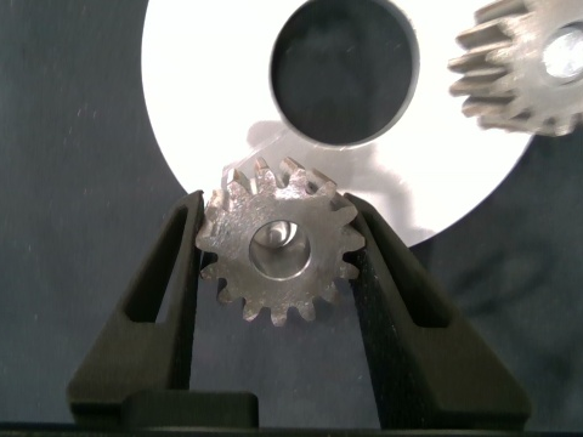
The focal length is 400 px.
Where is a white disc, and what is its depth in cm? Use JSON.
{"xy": [425, 170], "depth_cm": 14.6}
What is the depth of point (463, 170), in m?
0.145
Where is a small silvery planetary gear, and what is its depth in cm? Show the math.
Pixel: (279, 236)
Endpoints: (218, 298), (334, 183)
Span in pixels = √((334 - 218)² + (298 - 183)²) = 163 px
True span ≈ 4.2 cm
Depth = focal length × true span / span in pixels = 400 × 4.2 / 163 = 10.3 cm
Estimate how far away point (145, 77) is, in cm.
14.0
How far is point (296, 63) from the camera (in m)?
0.139
